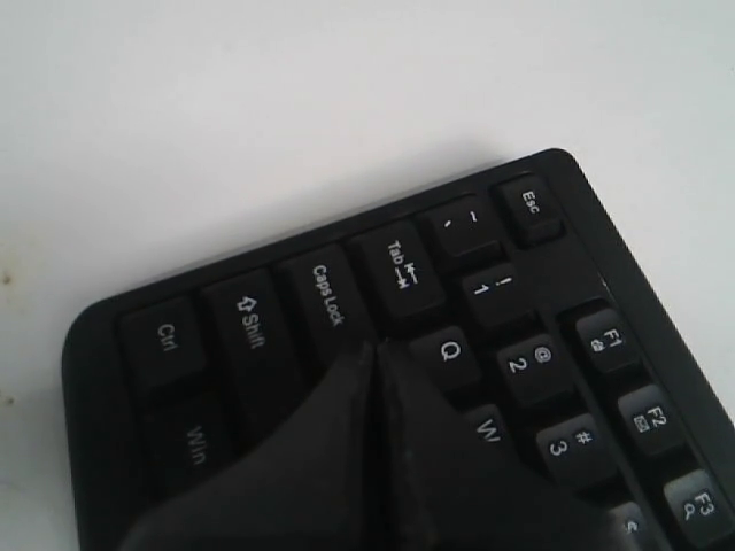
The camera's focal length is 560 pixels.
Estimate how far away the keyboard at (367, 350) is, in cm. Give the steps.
Real span ≈ 14.6 cm
Opposite edges: (64, 350), (686, 350)
Span in pixels = 686 - 64 = 622 px
Depth = focal length · real span / span in pixels = 560 · 14.6 / 622 = 13.1 cm
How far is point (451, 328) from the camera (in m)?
0.132
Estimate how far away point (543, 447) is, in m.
0.123
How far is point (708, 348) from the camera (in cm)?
15.7
